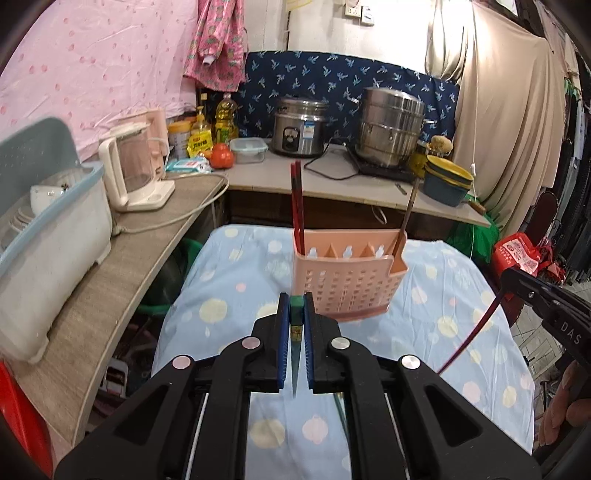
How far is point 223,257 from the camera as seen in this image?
47.1 centimetres

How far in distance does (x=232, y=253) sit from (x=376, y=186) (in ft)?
1.927

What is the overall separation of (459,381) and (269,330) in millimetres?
401

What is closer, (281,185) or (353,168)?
(281,185)

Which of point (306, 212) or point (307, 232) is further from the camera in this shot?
point (306, 212)

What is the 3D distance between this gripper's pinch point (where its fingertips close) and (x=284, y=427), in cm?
23.5

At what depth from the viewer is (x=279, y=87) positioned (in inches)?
38.96

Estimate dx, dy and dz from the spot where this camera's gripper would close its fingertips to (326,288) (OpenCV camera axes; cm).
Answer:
(4.5, 3.7, 19.3)

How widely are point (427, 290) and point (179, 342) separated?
19.67 inches

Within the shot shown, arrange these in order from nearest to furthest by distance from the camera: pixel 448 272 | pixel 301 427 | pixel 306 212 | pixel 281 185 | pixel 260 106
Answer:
1. pixel 301 427
2. pixel 448 272
3. pixel 281 185
4. pixel 306 212
5. pixel 260 106

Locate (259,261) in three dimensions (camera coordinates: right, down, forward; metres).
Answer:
(-0.078, 0.046, 0.475)

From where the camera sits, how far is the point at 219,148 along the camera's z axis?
80.3 cm

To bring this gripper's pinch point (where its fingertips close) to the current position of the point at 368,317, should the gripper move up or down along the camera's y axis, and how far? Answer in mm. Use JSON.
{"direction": "down", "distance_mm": 106}

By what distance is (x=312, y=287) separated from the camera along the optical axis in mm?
322

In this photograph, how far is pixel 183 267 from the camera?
71.4 cm

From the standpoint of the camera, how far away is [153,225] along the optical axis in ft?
1.478

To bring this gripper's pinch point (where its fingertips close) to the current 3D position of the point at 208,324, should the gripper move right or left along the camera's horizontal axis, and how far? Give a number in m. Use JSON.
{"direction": "left", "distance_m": 0.147}

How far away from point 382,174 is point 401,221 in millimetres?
208

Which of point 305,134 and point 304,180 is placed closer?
point 304,180

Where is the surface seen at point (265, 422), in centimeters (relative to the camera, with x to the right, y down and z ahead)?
(-4.1, 24.4, 22.8)

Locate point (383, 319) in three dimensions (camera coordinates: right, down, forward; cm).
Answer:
(16.1, 14.6, 37.8)

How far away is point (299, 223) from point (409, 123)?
2.408 ft

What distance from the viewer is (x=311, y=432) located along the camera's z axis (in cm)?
22.1

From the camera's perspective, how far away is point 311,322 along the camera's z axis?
88 mm

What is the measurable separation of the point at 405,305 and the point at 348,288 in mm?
168

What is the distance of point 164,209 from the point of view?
50.5 centimetres

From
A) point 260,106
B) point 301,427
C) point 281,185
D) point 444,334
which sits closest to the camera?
point 301,427
